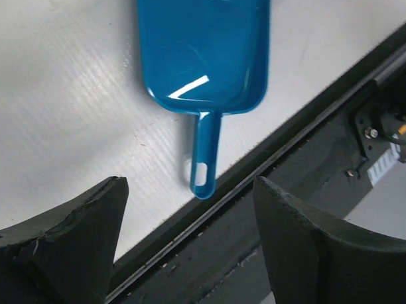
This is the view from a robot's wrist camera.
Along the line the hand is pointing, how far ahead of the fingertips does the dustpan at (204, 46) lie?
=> 0.146m.
